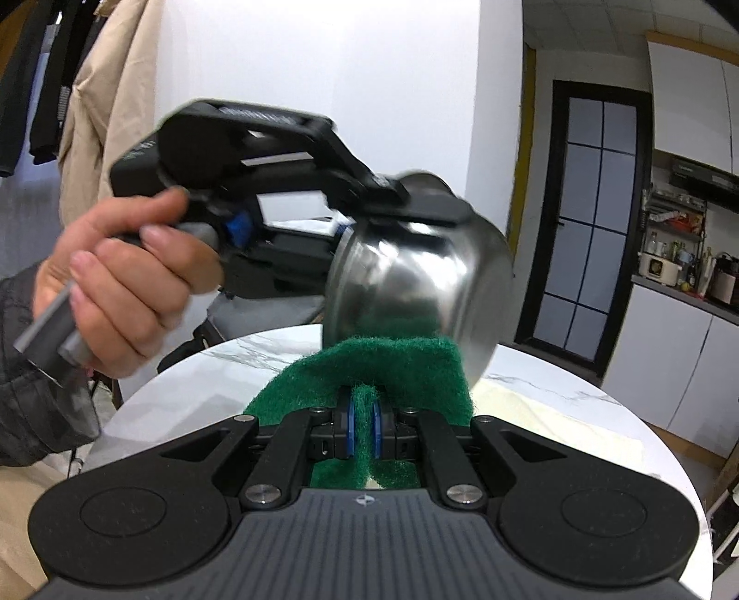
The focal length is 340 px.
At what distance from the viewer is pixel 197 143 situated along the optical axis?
0.127 metres

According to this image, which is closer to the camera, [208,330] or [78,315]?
[78,315]

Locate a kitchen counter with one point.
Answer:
[671,292]

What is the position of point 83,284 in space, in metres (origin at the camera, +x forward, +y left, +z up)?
(0.116, 0.127, 0.014)

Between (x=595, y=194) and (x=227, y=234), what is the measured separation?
7.517ft

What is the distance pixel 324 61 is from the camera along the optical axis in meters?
0.767

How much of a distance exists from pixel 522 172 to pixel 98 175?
87.74 inches

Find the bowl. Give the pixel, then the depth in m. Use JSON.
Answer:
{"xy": [416, 282], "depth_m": 0.131}

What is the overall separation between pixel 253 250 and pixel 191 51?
2.526 ft

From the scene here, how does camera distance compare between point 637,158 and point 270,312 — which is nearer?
point 270,312

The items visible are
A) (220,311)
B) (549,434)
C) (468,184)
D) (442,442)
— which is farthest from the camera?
(220,311)

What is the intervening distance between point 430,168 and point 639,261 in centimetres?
146.8

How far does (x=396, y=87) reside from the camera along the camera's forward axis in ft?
2.273

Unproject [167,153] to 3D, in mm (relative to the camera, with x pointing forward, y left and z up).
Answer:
(133, 95, 79)

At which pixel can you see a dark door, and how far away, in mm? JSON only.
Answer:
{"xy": [587, 222], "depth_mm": 1797}

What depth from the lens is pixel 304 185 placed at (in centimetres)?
13.7

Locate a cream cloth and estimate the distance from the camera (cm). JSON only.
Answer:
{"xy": [554, 416], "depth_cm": 31.7}

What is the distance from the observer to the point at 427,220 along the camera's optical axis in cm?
13.5

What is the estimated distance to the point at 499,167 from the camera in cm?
72.6

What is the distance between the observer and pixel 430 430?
83 mm

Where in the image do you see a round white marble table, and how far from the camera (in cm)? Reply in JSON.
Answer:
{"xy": [194, 379], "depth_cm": 32.2}

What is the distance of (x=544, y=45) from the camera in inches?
62.58
